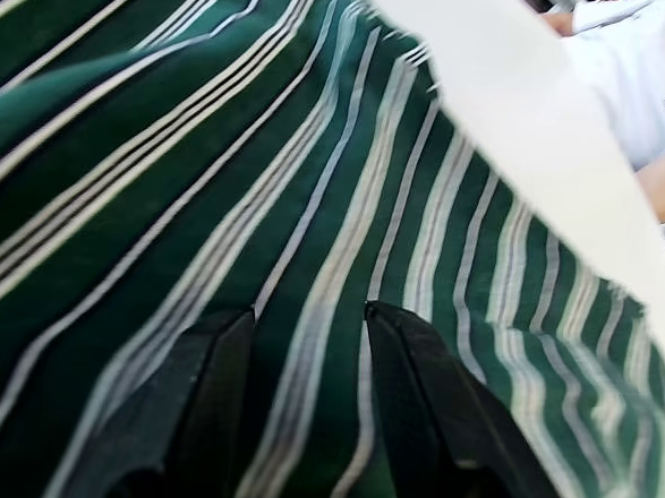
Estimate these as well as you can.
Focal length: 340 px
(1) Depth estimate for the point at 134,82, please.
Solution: about 100 mm
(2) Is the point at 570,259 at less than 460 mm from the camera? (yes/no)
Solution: yes
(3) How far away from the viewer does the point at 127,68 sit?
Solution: about 103 mm
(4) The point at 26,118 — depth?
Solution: about 87 mm
